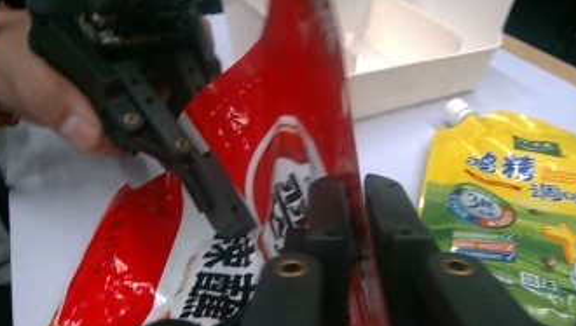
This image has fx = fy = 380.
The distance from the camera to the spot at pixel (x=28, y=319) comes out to 18.9 centimetres.
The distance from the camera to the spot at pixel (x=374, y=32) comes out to 41.0 centimetres.
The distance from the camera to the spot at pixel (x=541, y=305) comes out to 16.9 centimetres.
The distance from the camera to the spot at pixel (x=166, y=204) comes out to 22.5 centimetres.
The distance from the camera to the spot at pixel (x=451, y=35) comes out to 33.8 centimetres.
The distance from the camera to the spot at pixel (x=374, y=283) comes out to 7.8 centimetres.
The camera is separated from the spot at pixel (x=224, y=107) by 17.6 centimetres.
